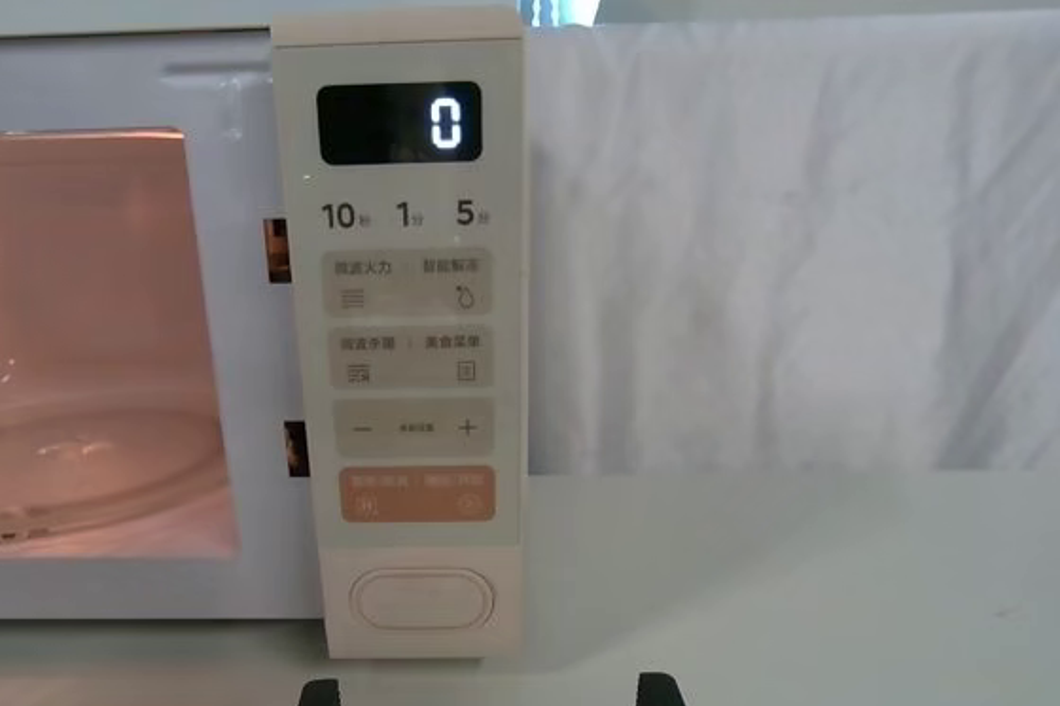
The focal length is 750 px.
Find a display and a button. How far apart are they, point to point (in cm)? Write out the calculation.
Display: at (371, 123), depth ≈ 23.7 cm
Button: at (392, 599), depth ≈ 29.7 cm
Gap across the image ≈ 16.3 cm
Depth gap = 29.7 − 23.7 = 6.0 cm
Distance = √(gap across the image² + depth gap²) = √(16.3² + 6.0²) = 17.4 cm
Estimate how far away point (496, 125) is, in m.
0.236
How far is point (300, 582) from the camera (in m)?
0.303
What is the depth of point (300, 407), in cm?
27.3
